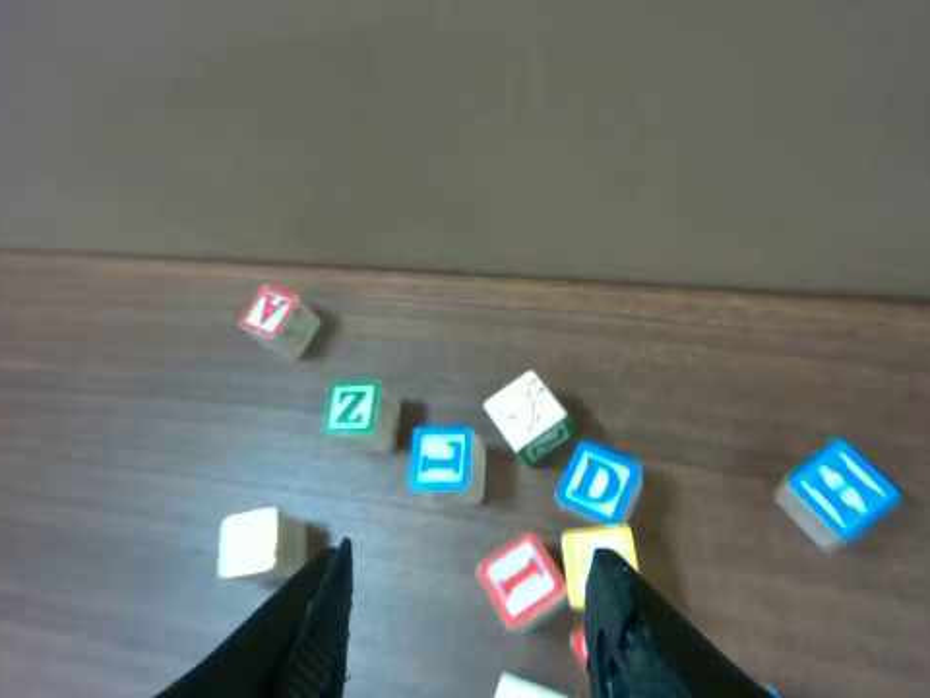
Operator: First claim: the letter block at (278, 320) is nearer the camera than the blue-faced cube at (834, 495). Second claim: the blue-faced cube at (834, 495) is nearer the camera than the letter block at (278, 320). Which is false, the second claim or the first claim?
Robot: the first claim
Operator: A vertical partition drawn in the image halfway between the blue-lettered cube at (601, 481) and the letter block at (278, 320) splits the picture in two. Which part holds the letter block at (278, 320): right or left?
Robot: left
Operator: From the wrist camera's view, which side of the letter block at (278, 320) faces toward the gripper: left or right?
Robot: right
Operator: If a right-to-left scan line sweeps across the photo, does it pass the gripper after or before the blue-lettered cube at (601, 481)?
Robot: after
